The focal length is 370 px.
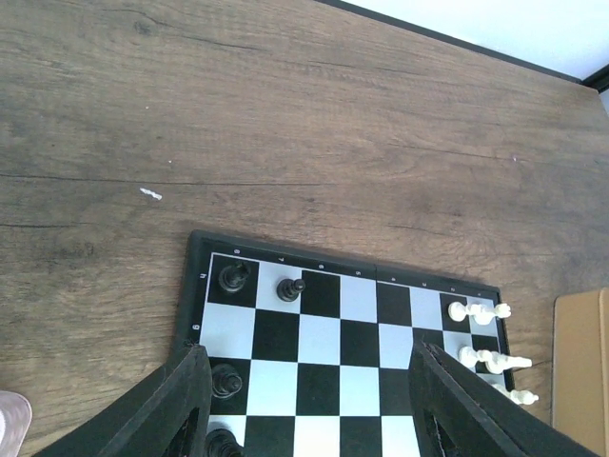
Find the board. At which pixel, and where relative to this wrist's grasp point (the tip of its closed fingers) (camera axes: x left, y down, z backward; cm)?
(362, 338), offset (-3.8, 4.2, -17.5)

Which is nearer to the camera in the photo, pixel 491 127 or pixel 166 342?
pixel 166 342

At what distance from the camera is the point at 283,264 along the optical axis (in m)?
0.262

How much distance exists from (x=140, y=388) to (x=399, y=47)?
466 mm

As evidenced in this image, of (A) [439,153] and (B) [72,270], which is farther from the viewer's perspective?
(A) [439,153]

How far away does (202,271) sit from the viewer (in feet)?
0.774

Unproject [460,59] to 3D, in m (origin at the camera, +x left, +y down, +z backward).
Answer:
(-0.200, -0.227, -0.487)

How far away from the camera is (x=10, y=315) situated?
20.0 centimetres

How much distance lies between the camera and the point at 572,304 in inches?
14.99

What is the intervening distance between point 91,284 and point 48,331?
33mm

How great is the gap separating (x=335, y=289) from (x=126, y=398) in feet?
0.705

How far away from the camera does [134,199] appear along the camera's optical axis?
249 mm

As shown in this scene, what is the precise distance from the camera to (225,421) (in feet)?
0.698

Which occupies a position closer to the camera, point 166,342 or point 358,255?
point 166,342

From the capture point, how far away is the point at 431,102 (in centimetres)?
42.9

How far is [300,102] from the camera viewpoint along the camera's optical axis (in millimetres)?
342

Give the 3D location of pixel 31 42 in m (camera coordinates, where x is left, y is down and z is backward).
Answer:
(0.190, -0.130, -0.254)

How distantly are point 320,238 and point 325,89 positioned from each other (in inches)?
6.11
